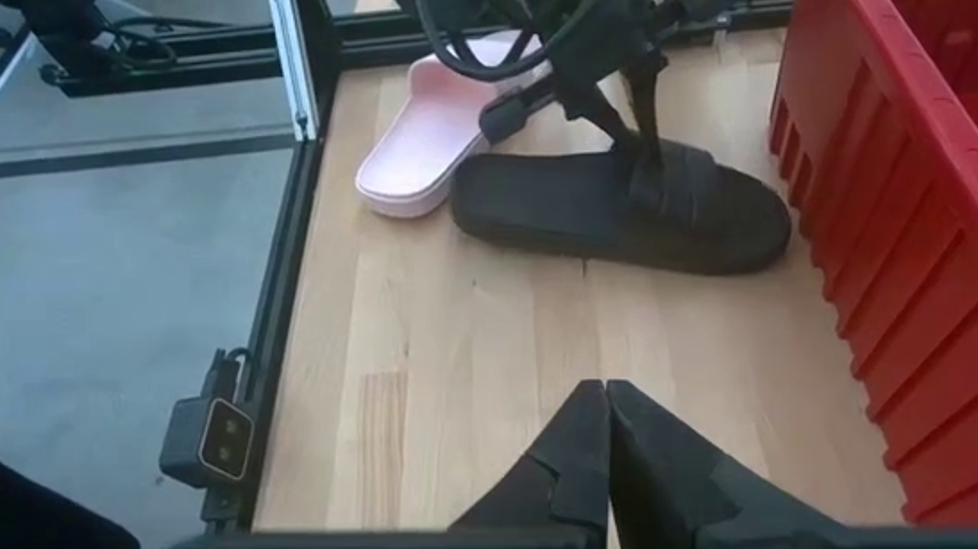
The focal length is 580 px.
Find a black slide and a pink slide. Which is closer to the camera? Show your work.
Black slide: at (687, 217), depth ≈ 42.2 cm
Pink slide: at (431, 136), depth ≈ 51.1 cm
Comparison: 42.2 < 51.1
Answer: black slide
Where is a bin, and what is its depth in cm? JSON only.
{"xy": [952, 109], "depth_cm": 24.7}
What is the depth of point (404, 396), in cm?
41.1
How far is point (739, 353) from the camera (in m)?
0.412
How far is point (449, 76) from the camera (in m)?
0.520
